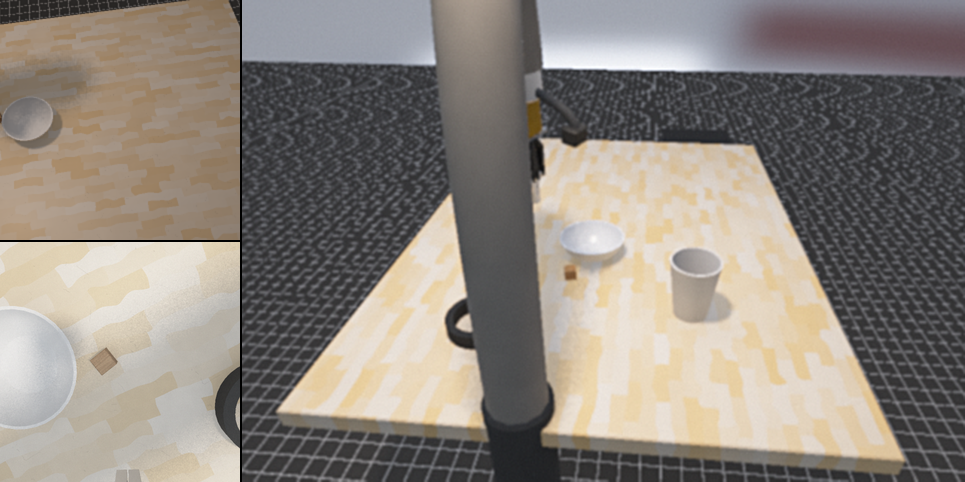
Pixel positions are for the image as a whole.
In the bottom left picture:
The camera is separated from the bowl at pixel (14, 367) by 262 mm.
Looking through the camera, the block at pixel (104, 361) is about 241 mm away.
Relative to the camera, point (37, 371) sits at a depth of 261 mm.
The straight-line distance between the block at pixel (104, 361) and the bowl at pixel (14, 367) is 102 mm.
